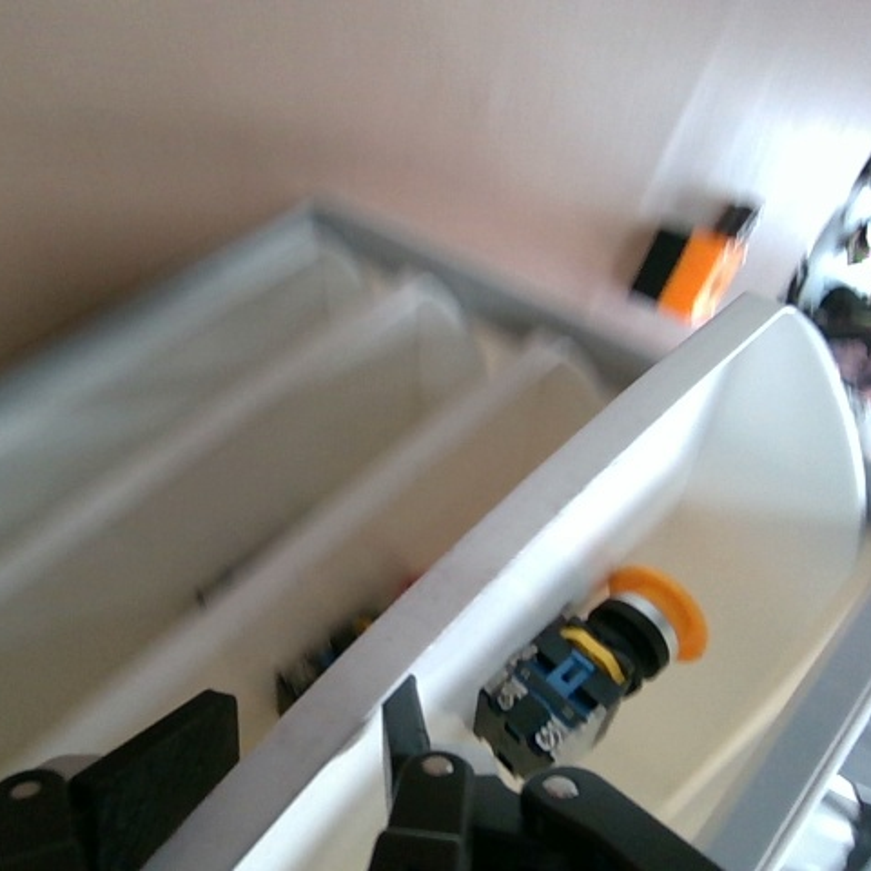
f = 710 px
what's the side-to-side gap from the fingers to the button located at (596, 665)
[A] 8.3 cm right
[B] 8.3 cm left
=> [A]
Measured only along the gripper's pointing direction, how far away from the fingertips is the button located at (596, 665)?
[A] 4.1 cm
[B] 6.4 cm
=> [A]
